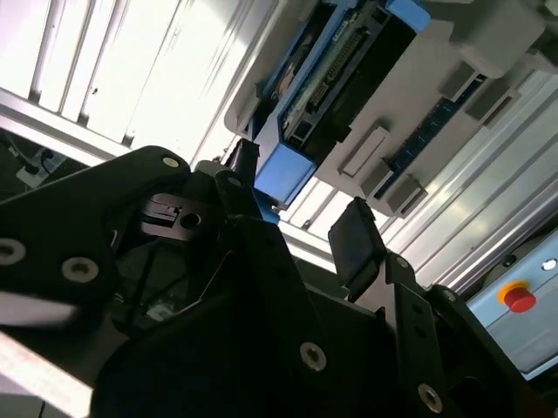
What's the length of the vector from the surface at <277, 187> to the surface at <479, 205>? Somewhere around 306 millimetres.
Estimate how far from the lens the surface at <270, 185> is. Looks like 167 millimetres.
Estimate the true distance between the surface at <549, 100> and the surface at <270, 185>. They're about 310 millimetres apart.
